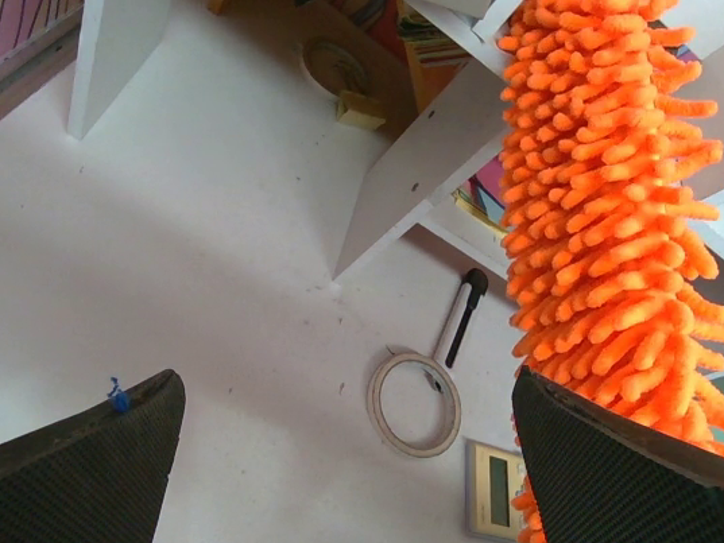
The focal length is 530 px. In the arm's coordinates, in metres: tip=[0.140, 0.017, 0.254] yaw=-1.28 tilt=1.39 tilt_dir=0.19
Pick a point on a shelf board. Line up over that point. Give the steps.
Shelf board: at (456, 227)
Spot straight below the gripper: (149, 501)
Gap right in the picture: about 0.170 m
Gap up in the picture: about 0.204 m
Picture right, in the arm's axes = (cos(yaw), sin(yaw)) = (cos(-1.28), sin(-1.28)) = (0.287, -0.958)
Picture up, in the arm's axes = (-sin(yaw), cos(yaw)) = (0.958, 0.287)
Move = gap right * picture right + gap up * picture up = 0.170 * (0.287, -0.958) + 0.204 * (0.958, 0.287) = (0.244, -0.104) m
Target = tip + move = (0.140, 0.017) + (0.244, -0.104) = (0.384, -0.087) m
Distance to move = sqrt(0.244^2 + (-0.104)^2) = 0.265 m
Already lined up (within 0.02 m)? 0.265 >= 0.02, so no
